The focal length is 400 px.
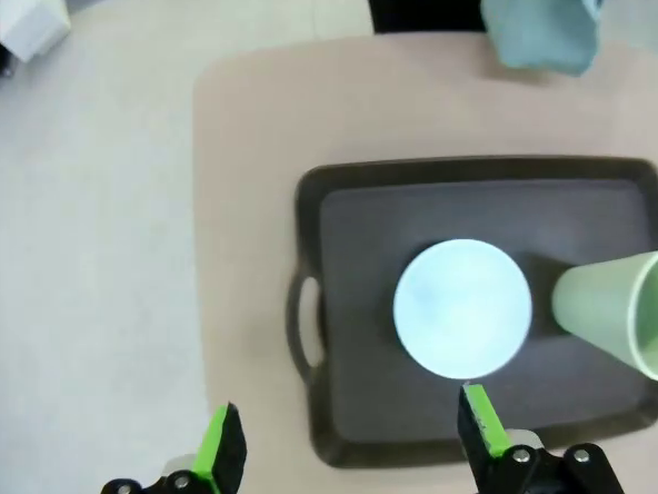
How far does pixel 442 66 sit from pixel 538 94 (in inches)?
4.21

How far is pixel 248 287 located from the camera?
0.397 metres

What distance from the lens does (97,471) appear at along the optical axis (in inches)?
51.73

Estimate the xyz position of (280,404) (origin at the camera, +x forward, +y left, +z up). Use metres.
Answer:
(0.386, 0.049, -0.159)

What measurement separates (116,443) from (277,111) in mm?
1503

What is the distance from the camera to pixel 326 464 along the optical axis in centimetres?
34.9

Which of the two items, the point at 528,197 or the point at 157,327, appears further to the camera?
the point at 157,327

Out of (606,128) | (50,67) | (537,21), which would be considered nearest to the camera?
(537,21)

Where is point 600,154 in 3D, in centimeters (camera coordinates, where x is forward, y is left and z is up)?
(35.5, -28.9, 10.1)

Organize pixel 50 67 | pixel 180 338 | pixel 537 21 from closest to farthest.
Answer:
pixel 537 21, pixel 180 338, pixel 50 67

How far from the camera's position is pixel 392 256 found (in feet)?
1.228

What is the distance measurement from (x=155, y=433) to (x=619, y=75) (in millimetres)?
1617

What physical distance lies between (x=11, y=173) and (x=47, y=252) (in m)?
0.496

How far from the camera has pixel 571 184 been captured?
0.353 meters

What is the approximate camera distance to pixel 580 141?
1.177 feet

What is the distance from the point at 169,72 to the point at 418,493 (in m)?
1.536

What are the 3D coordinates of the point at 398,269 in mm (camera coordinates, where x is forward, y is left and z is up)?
(373, -65, -21)

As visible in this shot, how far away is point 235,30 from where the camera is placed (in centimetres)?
135.3

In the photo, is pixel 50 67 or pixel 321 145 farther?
pixel 50 67

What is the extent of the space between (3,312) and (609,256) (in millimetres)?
2104

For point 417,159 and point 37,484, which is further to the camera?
point 37,484

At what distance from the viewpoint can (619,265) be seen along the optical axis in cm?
23.8

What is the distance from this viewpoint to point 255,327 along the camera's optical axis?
1.293ft
